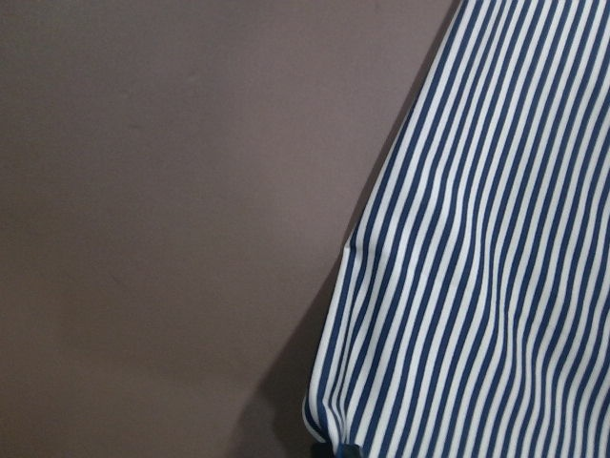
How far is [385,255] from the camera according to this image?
18.8 cm

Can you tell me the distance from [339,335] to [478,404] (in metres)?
0.066

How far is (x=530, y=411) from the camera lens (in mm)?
191

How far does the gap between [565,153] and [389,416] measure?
14.3 cm

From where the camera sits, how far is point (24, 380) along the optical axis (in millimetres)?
181

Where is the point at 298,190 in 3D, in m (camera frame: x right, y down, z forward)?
(-0.003, -0.018, 0.196)

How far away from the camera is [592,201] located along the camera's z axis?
20.4 centimetres

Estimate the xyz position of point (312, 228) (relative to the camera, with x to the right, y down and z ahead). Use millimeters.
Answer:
(3, -1, 195)

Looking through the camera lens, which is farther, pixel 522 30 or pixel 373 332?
pixel 522 30

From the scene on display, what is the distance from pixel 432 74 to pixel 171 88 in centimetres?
11.8

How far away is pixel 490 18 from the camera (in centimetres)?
20.7

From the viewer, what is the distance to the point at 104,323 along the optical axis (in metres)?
0.185

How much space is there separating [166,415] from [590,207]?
20.9 cm

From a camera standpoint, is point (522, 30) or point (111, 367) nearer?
point (111, 367)

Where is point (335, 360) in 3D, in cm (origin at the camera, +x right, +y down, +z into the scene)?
(1.2, 5.2, 17.9)

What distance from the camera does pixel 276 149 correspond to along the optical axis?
0.197m

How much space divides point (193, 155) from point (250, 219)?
38 mm

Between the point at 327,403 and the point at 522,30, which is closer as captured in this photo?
the point at 327,403

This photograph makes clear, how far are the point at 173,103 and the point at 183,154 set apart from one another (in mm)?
23

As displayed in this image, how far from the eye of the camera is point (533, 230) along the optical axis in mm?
202

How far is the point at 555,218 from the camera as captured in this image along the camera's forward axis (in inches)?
7.97
